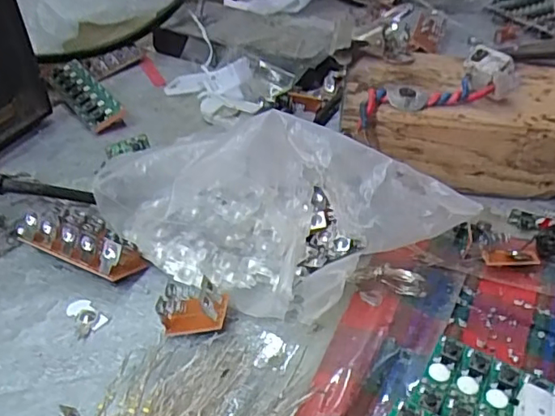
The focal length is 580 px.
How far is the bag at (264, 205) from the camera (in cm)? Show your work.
Opposite edges: (93, 188), (480, 210)
True size ≈ 15.3 cm
Size in the image = √((480 - 93)² + (210 - 188)²) = 388 px
Depth = focal length × true size / size in the image = 580 × 15.3 / 388 = 22.9 cm
